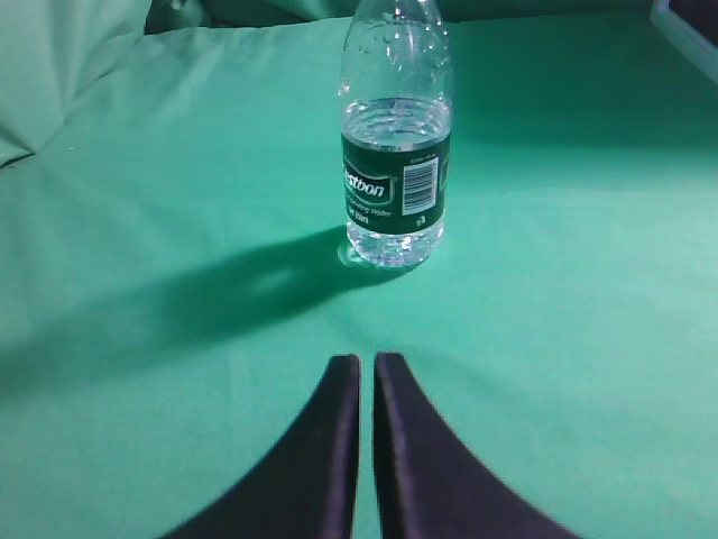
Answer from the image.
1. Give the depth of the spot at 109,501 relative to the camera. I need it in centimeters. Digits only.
23.7
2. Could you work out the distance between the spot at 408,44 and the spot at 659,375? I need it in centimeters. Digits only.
19.7
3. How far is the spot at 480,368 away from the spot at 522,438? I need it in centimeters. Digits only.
4.0
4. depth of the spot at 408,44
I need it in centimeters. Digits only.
25.5
